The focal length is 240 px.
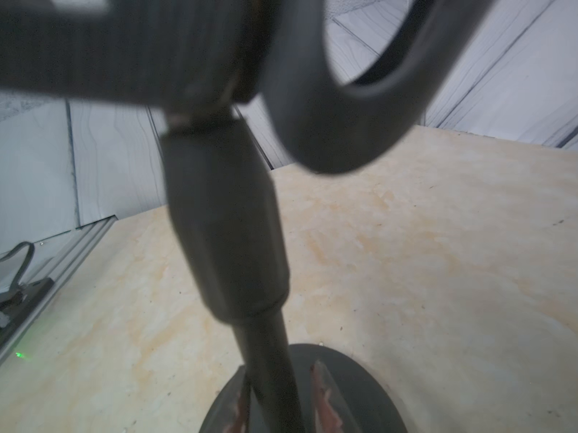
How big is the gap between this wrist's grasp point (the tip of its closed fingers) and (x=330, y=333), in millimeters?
95

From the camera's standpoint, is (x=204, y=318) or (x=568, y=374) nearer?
(x=568, y=374)

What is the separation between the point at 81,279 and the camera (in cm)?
31.2

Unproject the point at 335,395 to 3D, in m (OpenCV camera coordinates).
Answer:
(0.014, 0.051, 0.072)

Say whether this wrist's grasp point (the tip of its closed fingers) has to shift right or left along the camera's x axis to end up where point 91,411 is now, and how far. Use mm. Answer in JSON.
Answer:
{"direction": "left", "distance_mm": 139}

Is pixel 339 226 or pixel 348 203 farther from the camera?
pixel 348 203

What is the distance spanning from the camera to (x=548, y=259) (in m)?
0.20

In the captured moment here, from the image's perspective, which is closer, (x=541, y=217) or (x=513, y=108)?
(x=541, y=217)

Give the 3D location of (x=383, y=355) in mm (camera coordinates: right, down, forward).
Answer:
(62, 86, 157)

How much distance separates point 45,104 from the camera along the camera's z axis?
1.381ft

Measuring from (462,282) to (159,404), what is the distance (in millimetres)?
240

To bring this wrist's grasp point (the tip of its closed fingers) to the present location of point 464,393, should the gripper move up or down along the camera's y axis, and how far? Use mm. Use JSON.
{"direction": "down", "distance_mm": 36}

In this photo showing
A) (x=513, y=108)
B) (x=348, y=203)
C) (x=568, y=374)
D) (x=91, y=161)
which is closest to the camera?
(x=568, y=374)

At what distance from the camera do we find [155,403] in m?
0.16

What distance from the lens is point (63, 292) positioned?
0.30 metres

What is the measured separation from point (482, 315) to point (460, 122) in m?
0.45

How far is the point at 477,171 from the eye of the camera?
345mm

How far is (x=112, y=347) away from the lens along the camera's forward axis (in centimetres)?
20.6

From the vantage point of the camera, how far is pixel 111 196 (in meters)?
0.49

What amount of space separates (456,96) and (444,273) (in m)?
0.43

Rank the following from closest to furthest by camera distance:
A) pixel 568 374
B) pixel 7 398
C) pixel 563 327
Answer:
pixel 568 374, pixel 563 327, pixel 7 398

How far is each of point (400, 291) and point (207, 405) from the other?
0.16m

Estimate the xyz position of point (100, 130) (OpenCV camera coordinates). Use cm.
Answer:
(-35.1, -14.9, 45.0)

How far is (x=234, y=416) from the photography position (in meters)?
0.07

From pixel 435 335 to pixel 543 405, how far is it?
0.175 ft

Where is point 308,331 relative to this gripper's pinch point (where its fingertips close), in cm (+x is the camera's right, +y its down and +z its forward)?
(1.7, 2.7, 9.1)

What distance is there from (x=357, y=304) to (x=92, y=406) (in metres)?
0.21
